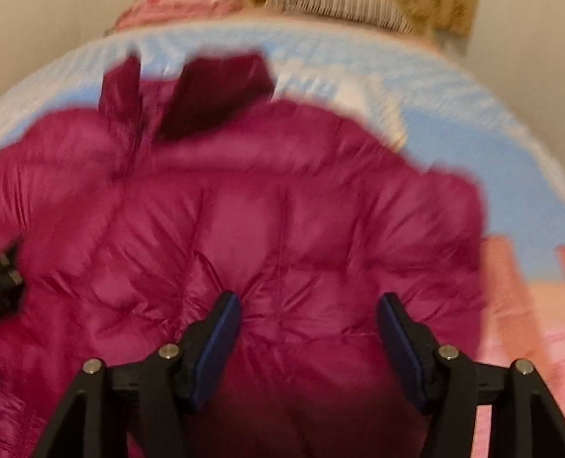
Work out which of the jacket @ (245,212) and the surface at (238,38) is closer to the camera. The jacket @ (245,212), it seems.
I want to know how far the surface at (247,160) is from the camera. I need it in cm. Roughly 17.7 cm.
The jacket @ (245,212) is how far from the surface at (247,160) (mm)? The distance is about 55 mm.
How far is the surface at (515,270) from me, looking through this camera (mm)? About 150 mm from the camera.
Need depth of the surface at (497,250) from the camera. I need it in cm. Roughly 16.3 cm from the viewpoint.
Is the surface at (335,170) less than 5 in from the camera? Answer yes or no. no
